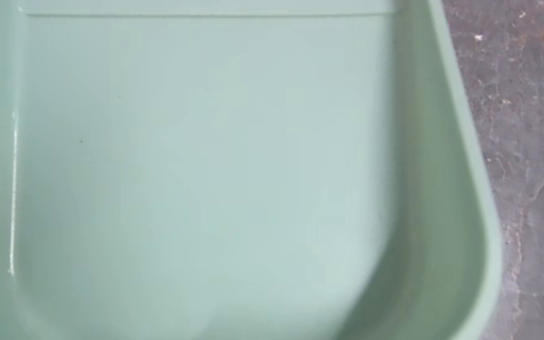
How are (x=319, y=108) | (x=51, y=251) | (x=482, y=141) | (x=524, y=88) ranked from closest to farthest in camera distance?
1. (x=51, y=251)
2. (x=319, y=108)
3. (x=482, y=141)
4. (x=524, y=88)

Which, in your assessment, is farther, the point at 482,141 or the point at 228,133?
the point at 482,141

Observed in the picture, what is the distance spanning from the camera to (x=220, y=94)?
135 millimetres

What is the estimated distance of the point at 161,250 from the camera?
12.0cm

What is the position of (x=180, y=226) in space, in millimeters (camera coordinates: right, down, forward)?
(-29, 16, 123)

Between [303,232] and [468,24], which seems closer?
[303,232]

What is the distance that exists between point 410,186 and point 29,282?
11.8 centimetres

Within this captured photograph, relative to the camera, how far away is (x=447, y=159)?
122mm

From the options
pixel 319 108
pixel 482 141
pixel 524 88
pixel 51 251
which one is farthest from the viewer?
pixel 524 88

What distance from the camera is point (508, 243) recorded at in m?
0.26

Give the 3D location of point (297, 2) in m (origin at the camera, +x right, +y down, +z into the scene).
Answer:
(0.007, -0.053, 0.148)

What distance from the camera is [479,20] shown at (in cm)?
33.1

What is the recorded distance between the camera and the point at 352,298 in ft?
0.41

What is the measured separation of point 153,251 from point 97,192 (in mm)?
25

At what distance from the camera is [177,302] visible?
0.12 meters

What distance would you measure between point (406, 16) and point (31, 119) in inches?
5.03

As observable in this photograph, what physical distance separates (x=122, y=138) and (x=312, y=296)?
0.243 ft

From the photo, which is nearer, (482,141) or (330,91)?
(330,91)

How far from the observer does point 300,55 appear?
0.467ft

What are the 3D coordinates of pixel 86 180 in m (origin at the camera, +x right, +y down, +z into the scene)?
(-0.059, 0.003, 0.122)

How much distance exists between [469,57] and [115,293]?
289mm

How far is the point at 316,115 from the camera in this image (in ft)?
0.45

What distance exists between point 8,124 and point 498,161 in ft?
0.90
